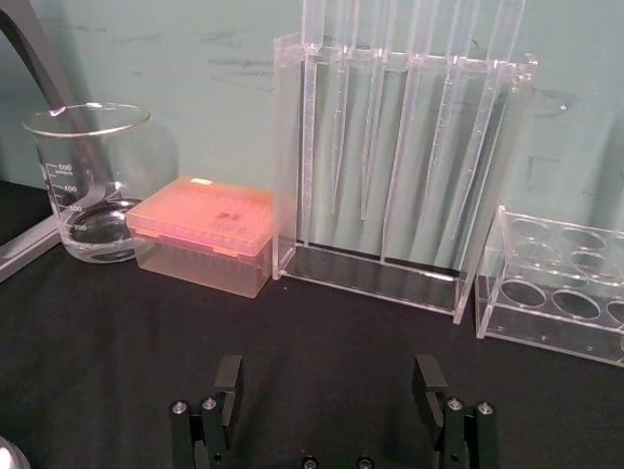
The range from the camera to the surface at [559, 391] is 27.4 cm.
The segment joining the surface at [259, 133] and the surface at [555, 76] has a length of 23.3 cm.
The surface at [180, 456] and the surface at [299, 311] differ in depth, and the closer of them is the surface at [180, 456].
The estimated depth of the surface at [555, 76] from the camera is 29.1 cm.
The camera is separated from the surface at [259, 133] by 38.1 cm.
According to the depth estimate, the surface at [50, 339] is 29.3 cm from the camera.
